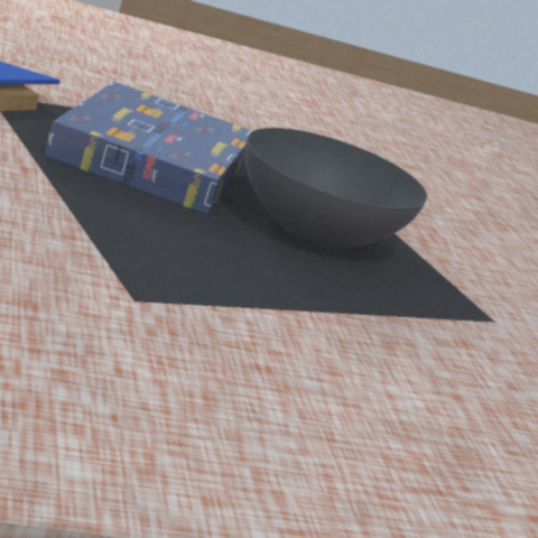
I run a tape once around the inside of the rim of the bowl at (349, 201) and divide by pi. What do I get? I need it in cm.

17.4 centimeters.

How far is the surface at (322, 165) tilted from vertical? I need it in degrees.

31 deg.

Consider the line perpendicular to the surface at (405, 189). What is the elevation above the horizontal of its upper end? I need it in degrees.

17 deg.

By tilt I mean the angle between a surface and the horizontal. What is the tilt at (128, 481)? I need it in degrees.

0 deg.

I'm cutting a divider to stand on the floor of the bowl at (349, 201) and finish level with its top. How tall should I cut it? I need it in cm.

5.9 centimeters.

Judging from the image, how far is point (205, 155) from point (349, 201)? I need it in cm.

16.7 centimeters.

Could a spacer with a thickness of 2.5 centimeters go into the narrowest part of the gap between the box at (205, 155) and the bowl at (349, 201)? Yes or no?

No.

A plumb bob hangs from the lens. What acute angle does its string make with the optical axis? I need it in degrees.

68 deg.

